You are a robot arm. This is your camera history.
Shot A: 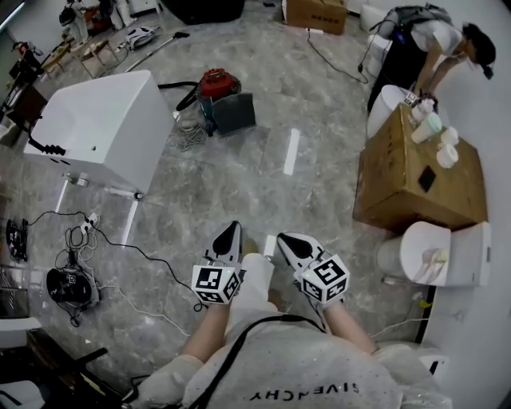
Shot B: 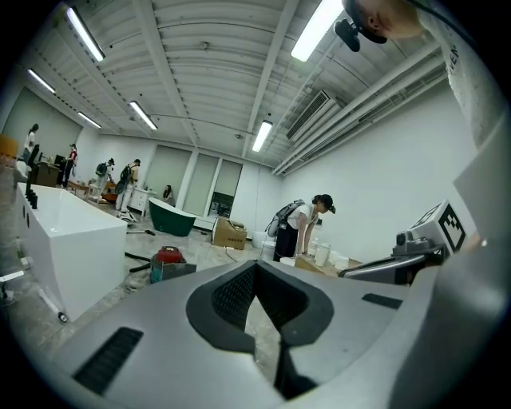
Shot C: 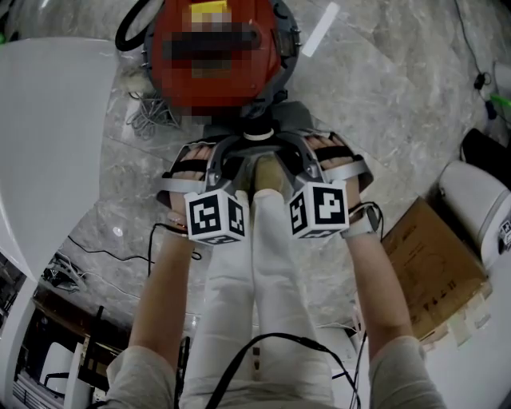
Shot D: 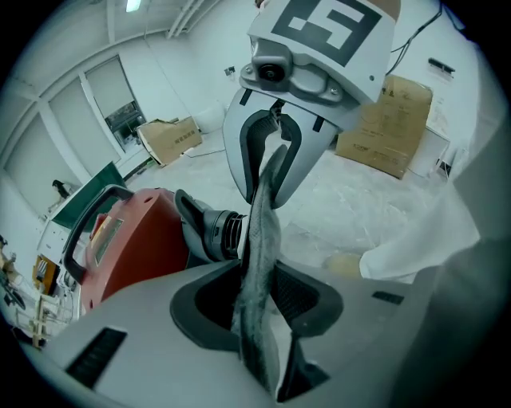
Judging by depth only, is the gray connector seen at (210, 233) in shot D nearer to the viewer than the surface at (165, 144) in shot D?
yes

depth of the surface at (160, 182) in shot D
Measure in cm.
Estimated at 116 centimeters.

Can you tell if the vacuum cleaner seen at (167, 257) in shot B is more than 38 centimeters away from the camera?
yes

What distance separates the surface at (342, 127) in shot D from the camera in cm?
The camera is 9 centimeters from the surface at (342, 127) in shot D.

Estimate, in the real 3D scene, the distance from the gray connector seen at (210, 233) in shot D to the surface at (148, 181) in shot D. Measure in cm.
Approximately 184 centimeters.

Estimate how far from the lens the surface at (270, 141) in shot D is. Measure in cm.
Roughly 120 centimeters.

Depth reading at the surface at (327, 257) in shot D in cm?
It's 40 centimeters away.

